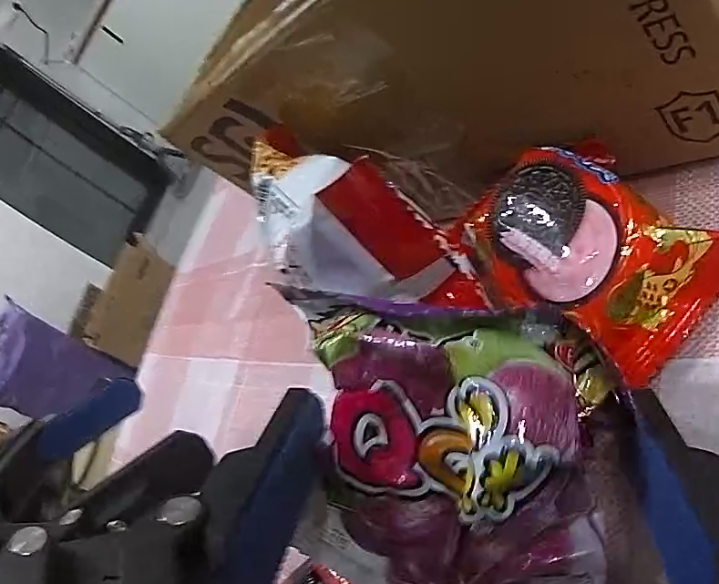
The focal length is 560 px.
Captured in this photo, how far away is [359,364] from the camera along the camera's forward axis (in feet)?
0.350

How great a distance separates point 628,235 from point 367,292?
6.9 cm

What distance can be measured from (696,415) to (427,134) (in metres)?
0.122

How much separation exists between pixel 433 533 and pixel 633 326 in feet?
0.251

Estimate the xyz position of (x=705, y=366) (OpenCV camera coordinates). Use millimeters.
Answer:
(90, 21, 127)

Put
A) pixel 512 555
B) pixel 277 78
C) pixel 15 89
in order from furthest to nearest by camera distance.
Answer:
pixel 15 89, pixel 277 78, pixel 512 555

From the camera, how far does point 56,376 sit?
4.996ft

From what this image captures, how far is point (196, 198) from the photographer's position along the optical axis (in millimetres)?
2780

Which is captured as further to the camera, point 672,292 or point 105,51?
point 105,51

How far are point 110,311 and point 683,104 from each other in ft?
5.628

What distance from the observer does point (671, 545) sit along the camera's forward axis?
7.4 cm

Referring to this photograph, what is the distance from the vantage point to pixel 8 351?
143.9cm

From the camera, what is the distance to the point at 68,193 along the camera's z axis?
8.735ft

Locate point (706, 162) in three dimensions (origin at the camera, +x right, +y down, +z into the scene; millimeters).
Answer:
(109, -41, 150)

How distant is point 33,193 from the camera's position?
2.529 metres

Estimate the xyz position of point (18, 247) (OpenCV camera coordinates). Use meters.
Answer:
(-1.275, -0.140, 1.786)

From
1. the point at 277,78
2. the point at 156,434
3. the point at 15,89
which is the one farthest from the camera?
the point at 15,89

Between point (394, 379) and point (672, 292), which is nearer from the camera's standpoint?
point (394, 379)

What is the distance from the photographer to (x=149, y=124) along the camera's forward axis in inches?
115.72

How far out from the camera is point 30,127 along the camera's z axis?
250.8cm

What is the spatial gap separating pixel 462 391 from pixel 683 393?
0.239 ft

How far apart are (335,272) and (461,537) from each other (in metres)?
0.067

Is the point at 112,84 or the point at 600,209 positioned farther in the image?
the point at 112,84
